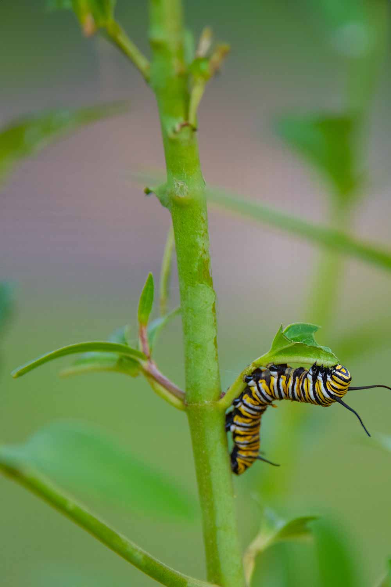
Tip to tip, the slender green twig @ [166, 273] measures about 1.8cm.
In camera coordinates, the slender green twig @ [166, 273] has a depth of 18.7cm.
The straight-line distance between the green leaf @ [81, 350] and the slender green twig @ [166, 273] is 3.1cm.
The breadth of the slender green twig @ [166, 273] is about 0.2cm.
